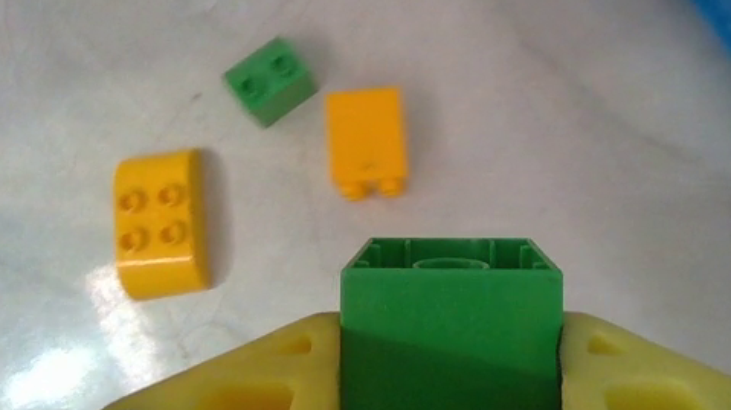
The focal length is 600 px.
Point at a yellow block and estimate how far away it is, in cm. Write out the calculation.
Position in the image: (159, 189)
Edge pixels: (154, 155), (165, 295)
Size in the image = sqrt((165 - 154)^2 + (295 - 155)^2) = 140 px
True size ≈ 6.0 cm
Distance = focal length * true size / size in the image = 600 * 6.0 / 140 = 25.7 cm
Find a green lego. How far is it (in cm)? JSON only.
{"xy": [450, 320], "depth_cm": 8.3}
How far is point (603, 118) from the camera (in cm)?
28.4
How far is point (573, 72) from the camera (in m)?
0.29
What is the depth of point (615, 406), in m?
0.07
